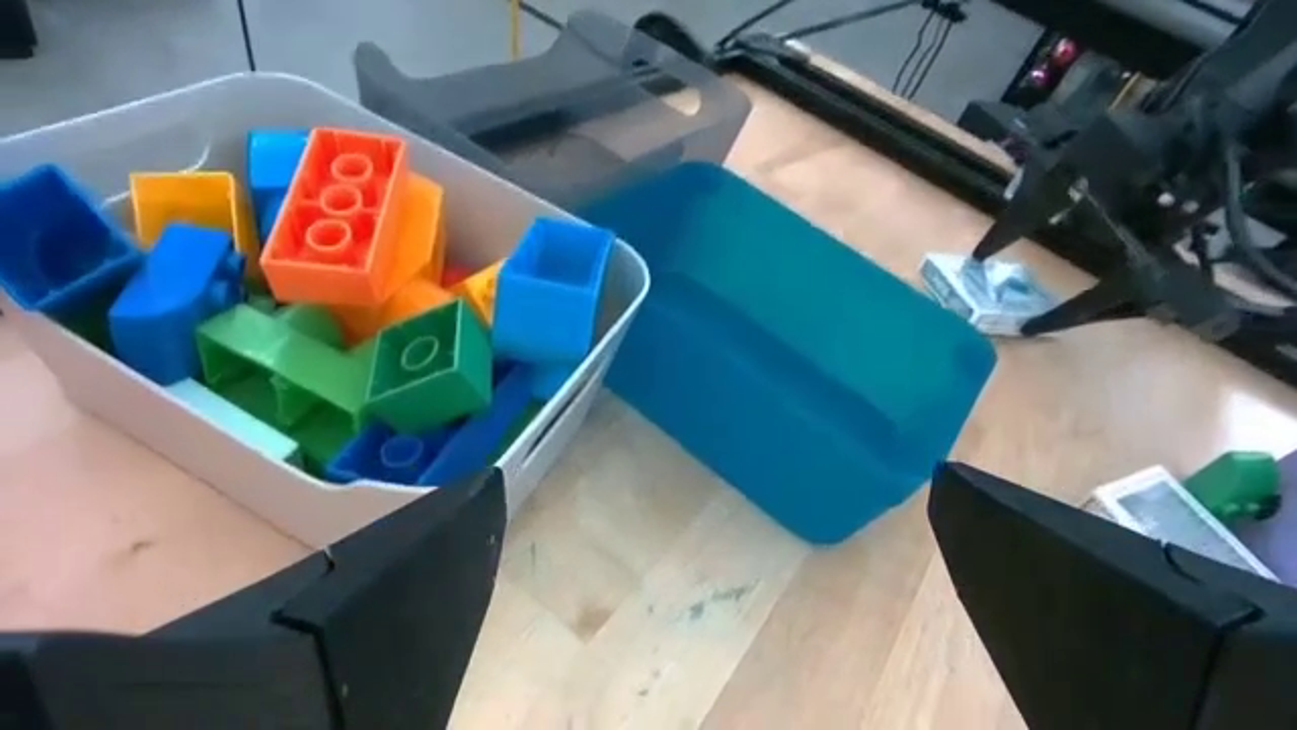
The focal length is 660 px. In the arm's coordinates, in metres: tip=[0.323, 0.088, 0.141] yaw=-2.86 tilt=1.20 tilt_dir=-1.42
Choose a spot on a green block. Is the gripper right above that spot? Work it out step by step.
Green block: pixel (1237, 483)
Going straight down, the gripper lands: below the image
Gap right in the image ≈ 0.336 m
Gap up in the image ≈ 0.142 m
Image right, in the arm's axes = (cos(yaw), sin(yaw)) = (cos(-2.86), sin(-2.86)) = (-0.961, -0.278)
Image up, in the arm's axes = (-sin(yaw), cos(yaw)) = (0.278, -0.961)
Move = gap right × image right + gap up × image up = 0.336 × (-0.961, -0.278) + 0.142 × (0.278, -0.961) = (-0.283, -0.230) m
Goal = tip + move = (0.323, 0.088) + (-0.283, -0.230) = (0.040, -0.142) m
Distance to move = √((-0.283)² + (-0.230)²) = 0.365 m
Lined up (within 0.02 m)? 0.365 ≥ 0.02, so no
